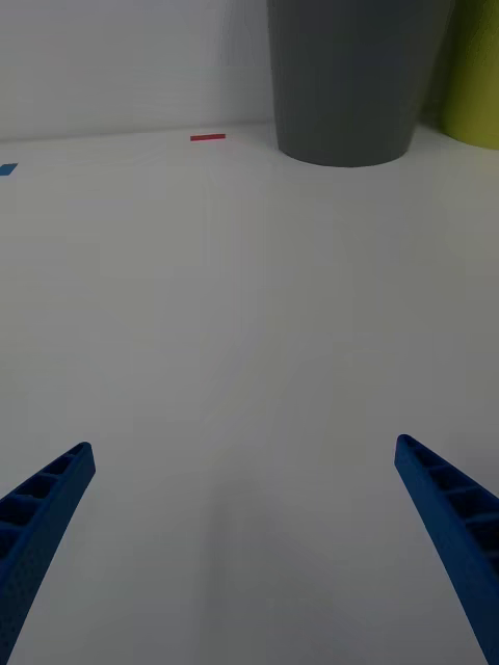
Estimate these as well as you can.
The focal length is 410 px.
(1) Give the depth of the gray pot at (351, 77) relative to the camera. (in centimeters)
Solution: 37.9
